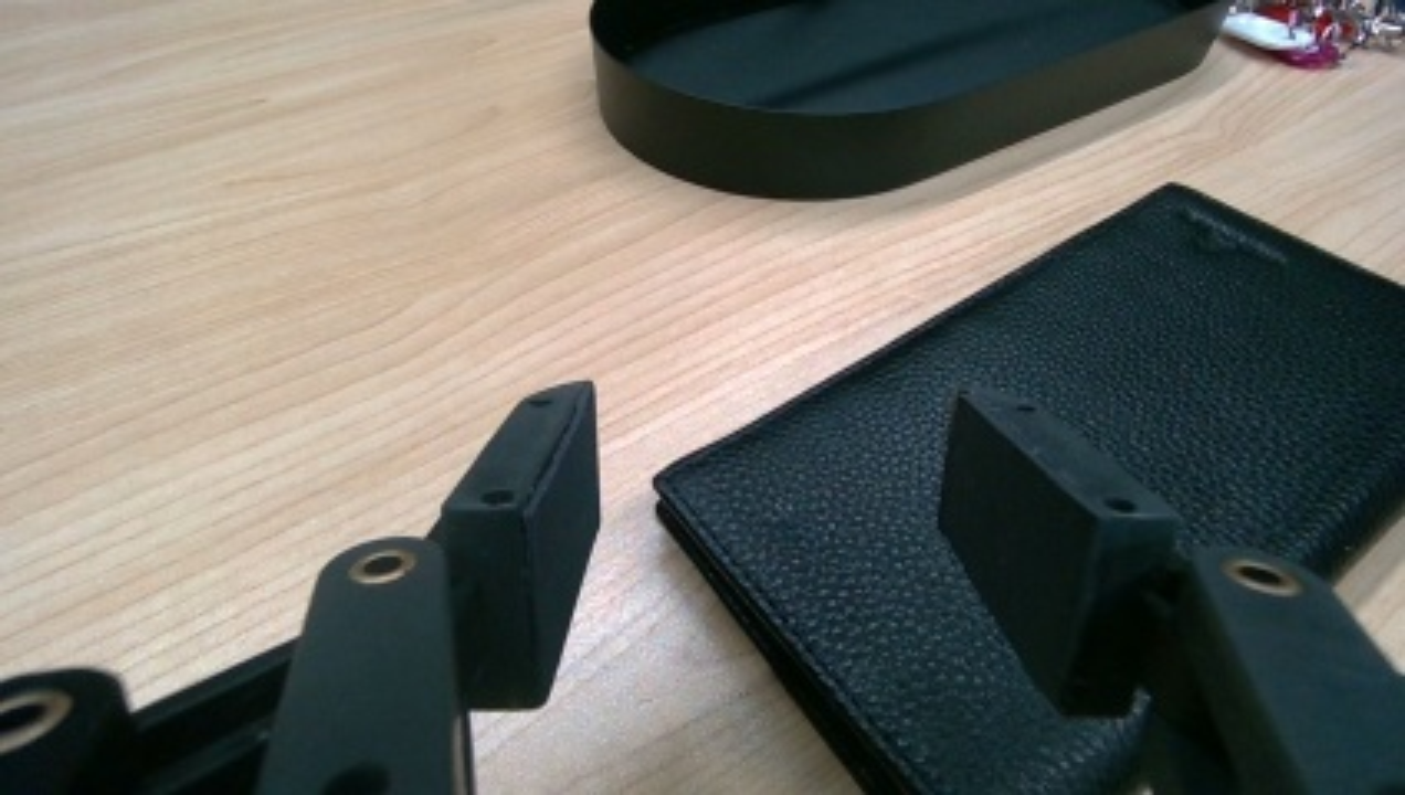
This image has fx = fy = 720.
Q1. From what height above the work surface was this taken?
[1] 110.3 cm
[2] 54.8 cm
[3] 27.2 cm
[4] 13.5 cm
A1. 4

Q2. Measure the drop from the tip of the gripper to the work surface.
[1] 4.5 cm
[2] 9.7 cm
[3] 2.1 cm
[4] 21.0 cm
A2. 1

